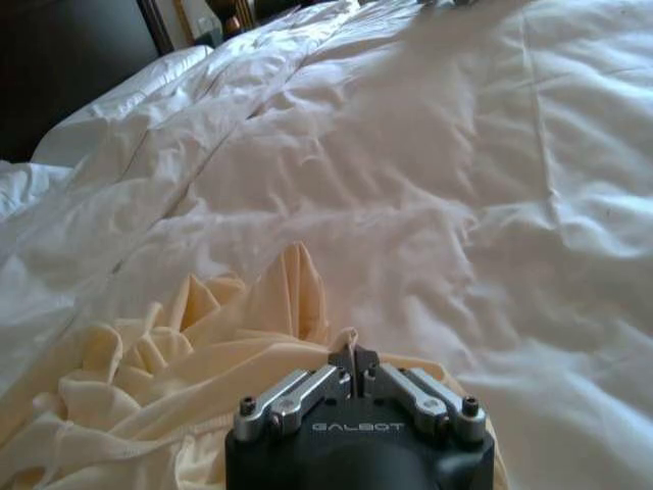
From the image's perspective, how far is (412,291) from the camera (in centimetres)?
32.8

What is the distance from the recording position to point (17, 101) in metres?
1.262

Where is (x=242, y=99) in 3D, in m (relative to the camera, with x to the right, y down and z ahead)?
(-0.230, -0.293, 0.861)

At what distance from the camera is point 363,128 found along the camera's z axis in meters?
0.608

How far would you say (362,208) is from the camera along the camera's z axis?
458mm

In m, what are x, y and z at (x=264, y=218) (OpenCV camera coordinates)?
(-0.104, -0.037, 0.526)

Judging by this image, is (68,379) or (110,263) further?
(110,263)

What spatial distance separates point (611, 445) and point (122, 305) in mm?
549

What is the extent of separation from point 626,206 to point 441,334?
193mm

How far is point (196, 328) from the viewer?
334 millimetres

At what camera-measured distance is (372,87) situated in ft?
2.362

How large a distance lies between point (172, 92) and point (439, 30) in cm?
77.8

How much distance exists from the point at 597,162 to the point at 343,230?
28.3cm

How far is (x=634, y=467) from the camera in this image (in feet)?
0.598

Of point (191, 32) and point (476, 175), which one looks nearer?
point (476, 175)

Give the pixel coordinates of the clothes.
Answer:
[204,348]

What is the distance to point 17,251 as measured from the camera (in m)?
0.541

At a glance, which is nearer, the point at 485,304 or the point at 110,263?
the point at 485,304
